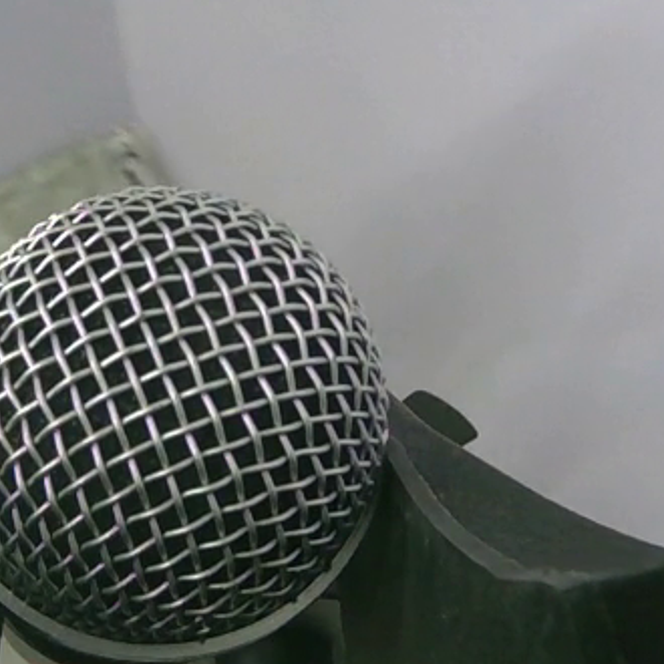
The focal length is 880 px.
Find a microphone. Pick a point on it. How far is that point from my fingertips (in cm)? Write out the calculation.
Where the fingertips would meet: at (175, 369), depth ≈ 14.9 cm
Microphone: at (153, 399), depth ≈ 8.6 cm
Forward = object depth − fingertip depth = 8.6 − 14.9 = -6.3 cm
Right of the fingertips ≈ 0.0 cm
Down from the fingertips ≈ -0.5 cm
Total distance = √(forward² + right² + down²) = √((-6.3)² + 0.0² + (-0.5)²) = 6.3 cm
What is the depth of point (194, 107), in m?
0.655
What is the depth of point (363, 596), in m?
0.109
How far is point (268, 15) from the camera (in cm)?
47.7
